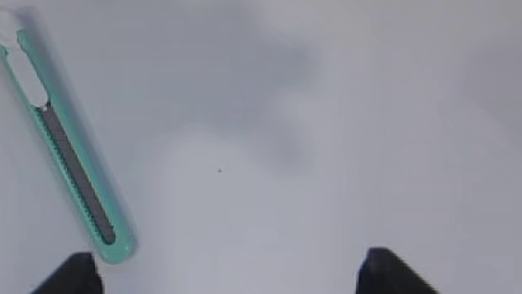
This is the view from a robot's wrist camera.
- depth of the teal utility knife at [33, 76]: 29 centimetres
